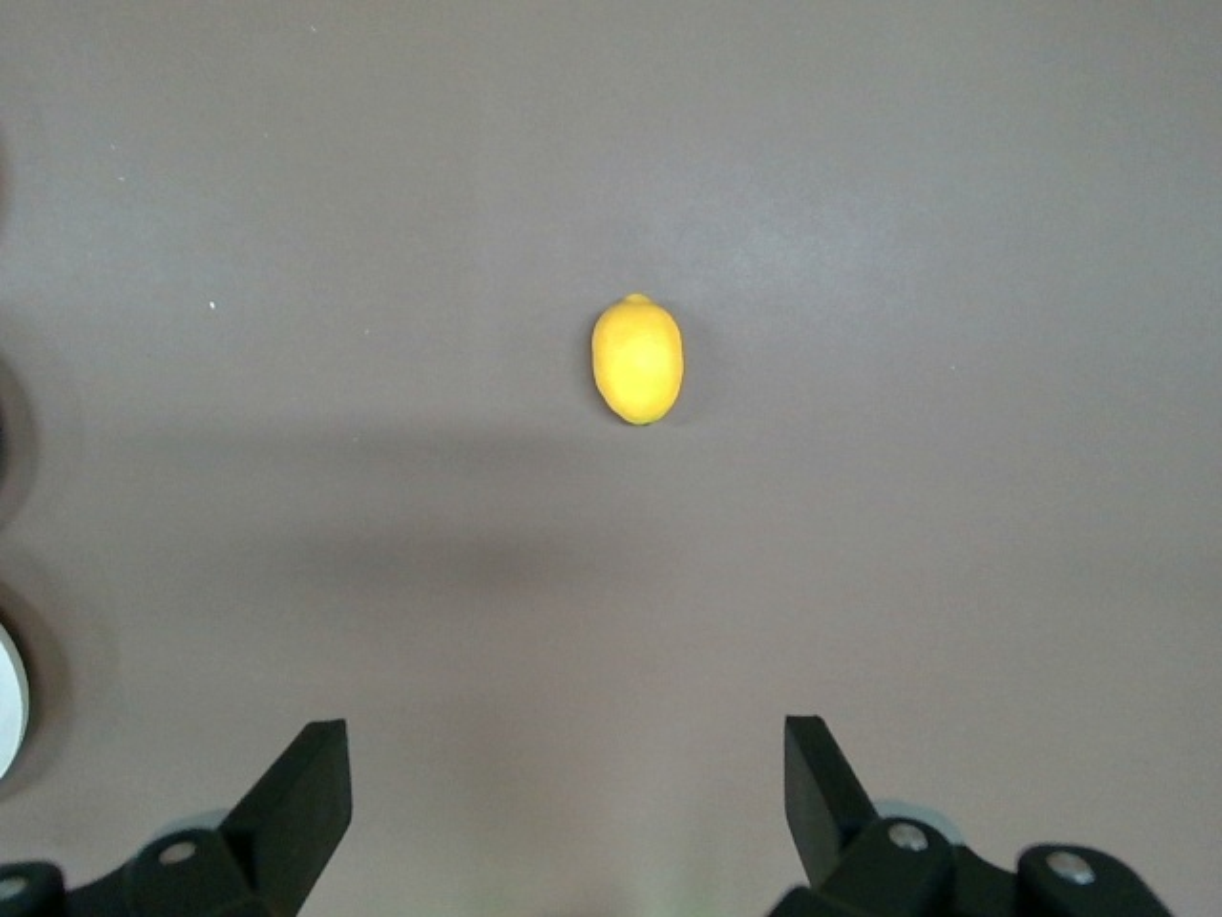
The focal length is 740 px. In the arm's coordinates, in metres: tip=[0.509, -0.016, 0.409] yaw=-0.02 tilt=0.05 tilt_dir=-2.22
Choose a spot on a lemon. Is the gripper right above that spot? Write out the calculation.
Lemon: pixel (638, 342)
Going straight down, the gripper lands at: (612, 455)
Offset right in the image ~ 0.020 m
Offset up in the image ~ 0.085 m
Image right, in the arm's axes = (cos(yaw), sin(yaw)) = (cos(-0.02), sin(-0.02)) = (1.000, -0.020)
Image up, in the arm's axes = (-sin(yaw), cos(yaw)) = (0.020, 1.000)
Move = offset right * image right + offset up * image up = 0.020 * (1.000, -0.020) + 0.085 * (0.020, 1.000) = (0.022, 0.085) m
New position = tip + move = (0.509, -0.016) + (0.022, 0.085) = (0.531, 0.069) m
Distance to move = sqrt(0.022**2 + 0.085**2) = 0.088 m
Lined up (within 0.02 m)? 0.088 >= 0.02, so no
